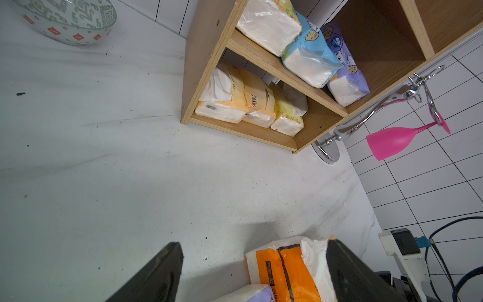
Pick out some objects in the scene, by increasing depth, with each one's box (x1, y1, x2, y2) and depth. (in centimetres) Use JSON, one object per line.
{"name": "wooden shelf", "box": [226, 29, 348, 117], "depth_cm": 21.6}
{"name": "yellow tissue pack", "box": [237, 0, 302, 57], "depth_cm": 22.9}
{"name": "wooden shelf", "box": [181, 0, 248, 124], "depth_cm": 24.0}
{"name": "blue tissue pack", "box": [281, 12, 343, 88], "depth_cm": 25.8}
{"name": "yellow tissue pack", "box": [195, 60, 249, 124], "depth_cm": 32.9}
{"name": "wooden shelf", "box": [333, 0, 426, 115], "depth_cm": 33.4}
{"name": "yellow tissue pack", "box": [239, 68, 275, 128], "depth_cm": 37.3}
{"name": "wooden shelf", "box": [189, 114, 297, 152], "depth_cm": 42.6}
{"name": "yellow tissue pack", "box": [269, 82, 304, 137], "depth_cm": 42.6}
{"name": "wooden shelf", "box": [294, 97, 343, 154], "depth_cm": 43.2}
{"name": "metal cup holder stand", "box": [312, 65, 445, 165], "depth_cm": 58.4}

